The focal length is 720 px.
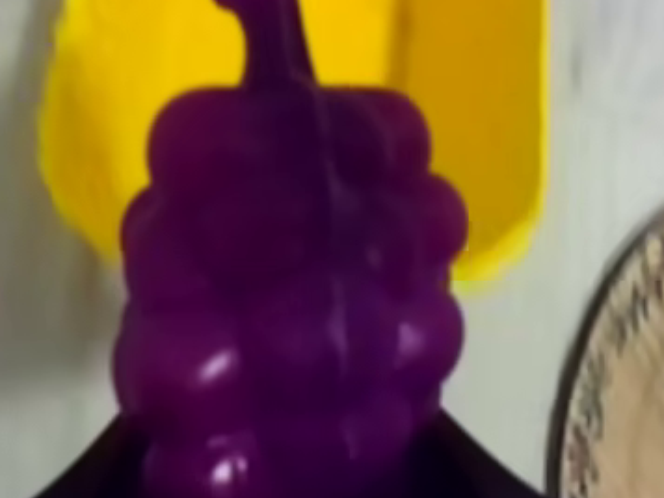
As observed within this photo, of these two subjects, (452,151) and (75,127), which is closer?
(75,127)

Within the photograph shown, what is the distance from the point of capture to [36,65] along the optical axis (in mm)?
356

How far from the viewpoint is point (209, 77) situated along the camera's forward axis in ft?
1.205

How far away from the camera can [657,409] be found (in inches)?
15.54

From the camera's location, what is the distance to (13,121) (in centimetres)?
35.1

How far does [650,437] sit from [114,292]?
318 mm

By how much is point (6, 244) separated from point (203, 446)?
0.284m

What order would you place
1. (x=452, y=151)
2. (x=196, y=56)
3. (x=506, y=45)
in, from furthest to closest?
(x=196, y=56) → (x=452, y=151) → (x=506, y=45)

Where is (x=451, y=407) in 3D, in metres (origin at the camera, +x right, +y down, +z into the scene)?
(0.065, 0.085, 0.377)

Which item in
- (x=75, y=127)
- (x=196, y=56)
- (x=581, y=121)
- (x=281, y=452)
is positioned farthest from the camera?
(x=581, y=121)

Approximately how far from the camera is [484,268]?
0.268 metres

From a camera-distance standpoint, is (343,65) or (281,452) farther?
(343,65)

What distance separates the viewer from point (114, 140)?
304mm

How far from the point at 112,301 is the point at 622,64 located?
0.332 m

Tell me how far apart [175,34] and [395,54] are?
119mm

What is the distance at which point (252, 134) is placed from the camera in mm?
105

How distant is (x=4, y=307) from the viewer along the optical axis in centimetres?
34.2

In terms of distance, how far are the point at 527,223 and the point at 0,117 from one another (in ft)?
0.884

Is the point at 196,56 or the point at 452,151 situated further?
the point at 196,56

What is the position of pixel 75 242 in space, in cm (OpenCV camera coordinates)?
(-13.0, -0.4, 35.1)

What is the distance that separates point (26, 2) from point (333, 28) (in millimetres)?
171

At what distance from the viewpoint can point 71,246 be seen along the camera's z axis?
1.151 feet

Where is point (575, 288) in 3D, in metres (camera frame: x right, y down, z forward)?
(0.139, 0.022, 0.395)
